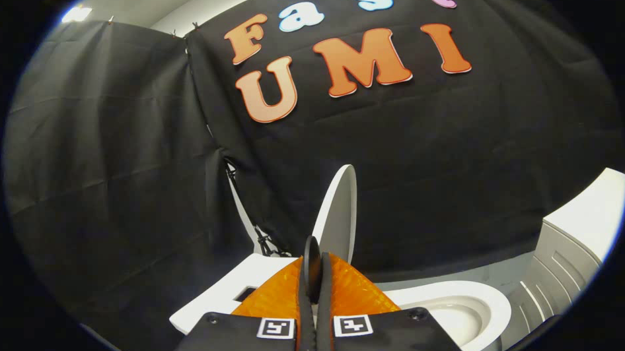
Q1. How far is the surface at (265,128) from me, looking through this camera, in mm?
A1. 1034 millimetres.

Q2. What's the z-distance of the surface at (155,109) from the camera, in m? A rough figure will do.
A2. 0.82 metres.

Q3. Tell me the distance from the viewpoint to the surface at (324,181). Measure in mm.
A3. 988 millimetres.

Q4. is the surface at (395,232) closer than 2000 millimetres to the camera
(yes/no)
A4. Yes.

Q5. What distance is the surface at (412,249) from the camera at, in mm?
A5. 944 millimetres.

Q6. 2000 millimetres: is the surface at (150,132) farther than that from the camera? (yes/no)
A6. No.

